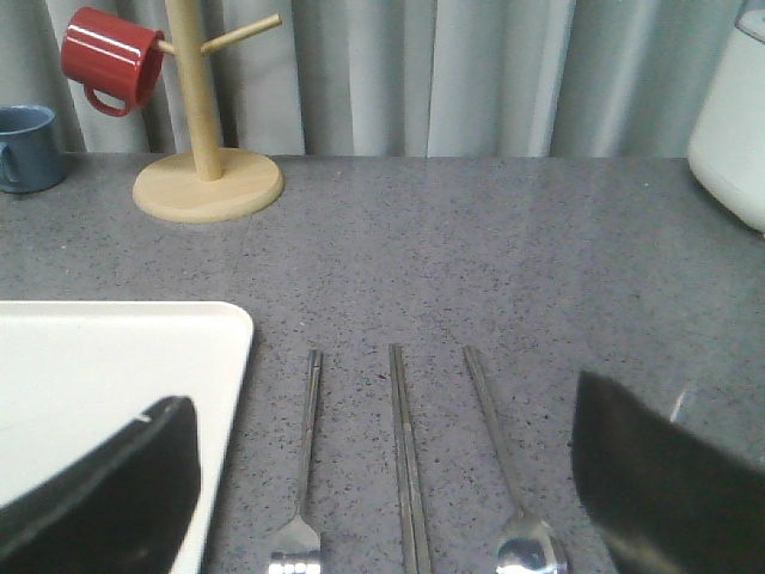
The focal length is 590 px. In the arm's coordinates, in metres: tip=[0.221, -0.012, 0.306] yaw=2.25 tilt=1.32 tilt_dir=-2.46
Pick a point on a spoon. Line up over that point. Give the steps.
Spoon: pixel (530, 549)
Where the gripper would land: below the picture
Gap right in the picture ~ 0.068 m
Gap up in the picture ~ 0.094 m
Picture right, in the arm's axes = (cos(yaw), sin(yaw)) = (cos(2.25), sin(2.25)) = (-0.628, 0.778)
Picture up, in the arm's axes = (-sin(yaw), cos(yaw)) = (-0.778, -0.628)
Move = gap right * picture right + gap up * picture up = 0.068 * (-0.628, 0.778) + 0.094 * (-0.778, -0.628) = (-0.116, -0.006) m
Goal = tip + move = (0.221, -0.012) + (-0.116, -0.006) = (0.105, -0.018) m
Distance to move = sqrt((-0.116)**2 + (-0.006)**2) = 0.116 m
Lined up before moving (within 0.02 m)? 0.116 >= 0.02, so no
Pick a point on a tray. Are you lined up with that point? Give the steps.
Tray: pixel (84, 364)
Where the gripper would land: below the picture
Gap right in the picture ~ -0.209 m
Gap up in the picture ~ 0.220 m
Picture right, in the arm's axes = (cos(yaw), sin(yaw)) = (cos(2.25), sin(2.25)) = (-0.628, 0.778)
Picture up, in the arm's axes = (-sin(yaw), cos(yaw)) = (-0.778, -0.628)
Move = gap right * picture right + gap up * picture up = -0.209 * (-0.628, 0.778) + 0.220 * (-0.778, -0.628) = (-0.040, -0.301) m
Goal = tip + move = (0.221, -0.012) + (-0.040, -0.301) = (0.181, -0.313) m
Distance to move = sqrt((-0.040)**2 + (-0.301)**2) = 0.304 m
Lined up (within 0.02 m)? 0.304 >= 0.02, so no
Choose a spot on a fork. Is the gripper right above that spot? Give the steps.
Fork: pixel (295, 543)
Where the gripper would land: below the picture
Gap right in the picture ~ -0.052 m
Gap up in the picture ~ 0.095 m
Picture right, in the arm's axes = (cos(yaw), sin(yaw)) = (cos(2.25), sin(2.25)) = (-0.628, 0.778)
Picture up, in the arm's axes = (-sin(yaw), cos(yaw)) = (-0.778, -0.628)
Move = gap right * picture right + gap up * picture up = -0.052 * (-0.628, 0.778) + 0.095 * (-0.778, -0.628) = (-0.041, -0.100) m
Goal = tip + move = (0.221, -0.012) + (-0.041, -0.100) = (0.180, -0.112) m
Distance to move = sqrt((-0.041)**2 + (-0.100)**2) = 0.108 m
Lined up (within 0.02 m)? 0.108 >= 0.02, so no
